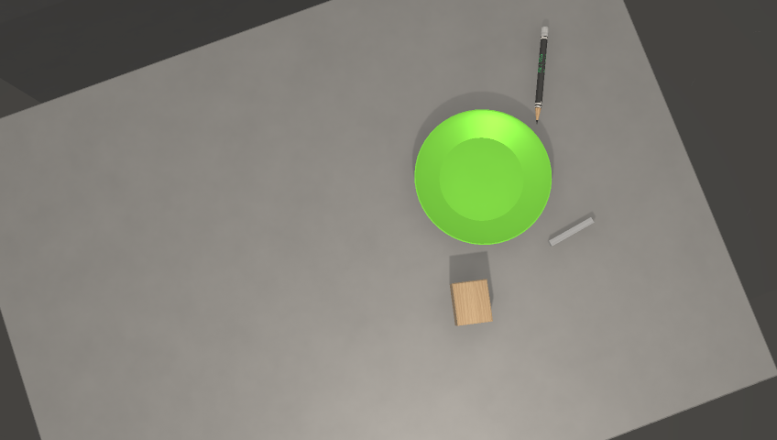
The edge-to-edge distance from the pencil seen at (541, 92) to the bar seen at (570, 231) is 15.0 cm.
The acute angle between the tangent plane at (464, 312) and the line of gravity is 90°.
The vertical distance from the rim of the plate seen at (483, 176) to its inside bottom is 2.1 cm.
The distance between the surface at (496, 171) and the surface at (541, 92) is 12.9 cm.
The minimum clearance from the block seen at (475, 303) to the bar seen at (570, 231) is 10.5 cm.
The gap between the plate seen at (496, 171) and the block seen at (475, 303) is 4.7 cm.
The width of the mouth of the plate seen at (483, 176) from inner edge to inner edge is 18.5 cm.
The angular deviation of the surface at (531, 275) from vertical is 90°.
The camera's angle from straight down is 7°.
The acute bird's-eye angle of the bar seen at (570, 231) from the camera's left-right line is 29°.
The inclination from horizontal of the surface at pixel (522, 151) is 28°.
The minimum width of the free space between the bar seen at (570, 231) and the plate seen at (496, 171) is 3.5 cm.
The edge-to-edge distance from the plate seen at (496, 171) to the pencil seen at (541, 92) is 2.5 cm.
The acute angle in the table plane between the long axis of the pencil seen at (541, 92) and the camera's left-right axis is 84°.
